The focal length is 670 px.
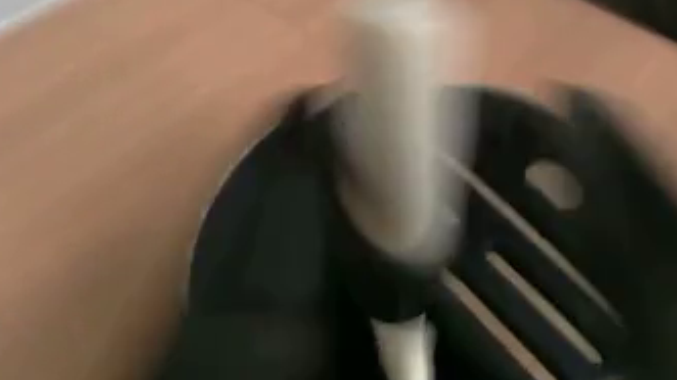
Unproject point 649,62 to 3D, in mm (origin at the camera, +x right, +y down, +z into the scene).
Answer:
(227, -93, 465)

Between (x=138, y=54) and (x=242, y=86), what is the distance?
87 mm

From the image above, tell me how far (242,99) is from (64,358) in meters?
0.19

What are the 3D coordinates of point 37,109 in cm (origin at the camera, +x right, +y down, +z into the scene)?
(-20.0, -5.5, 46.0)

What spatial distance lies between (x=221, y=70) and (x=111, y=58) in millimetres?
83

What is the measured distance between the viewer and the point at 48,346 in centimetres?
35.2

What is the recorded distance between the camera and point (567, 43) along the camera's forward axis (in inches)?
18.91

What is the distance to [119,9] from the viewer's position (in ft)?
1.72

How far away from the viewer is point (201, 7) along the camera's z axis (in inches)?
20.59

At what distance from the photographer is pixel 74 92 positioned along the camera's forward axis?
468 millimetres

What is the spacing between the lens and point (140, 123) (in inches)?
17.57

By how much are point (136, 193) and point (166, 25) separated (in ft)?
0.53

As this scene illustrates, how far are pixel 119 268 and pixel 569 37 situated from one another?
348 mm

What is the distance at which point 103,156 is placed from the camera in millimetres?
430

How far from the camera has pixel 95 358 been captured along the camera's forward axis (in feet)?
1.14

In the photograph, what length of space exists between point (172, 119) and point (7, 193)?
0.11 meters

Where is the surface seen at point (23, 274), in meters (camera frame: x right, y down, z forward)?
(-0.169, 0.045, 0.379)

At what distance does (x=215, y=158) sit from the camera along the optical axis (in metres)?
0.42
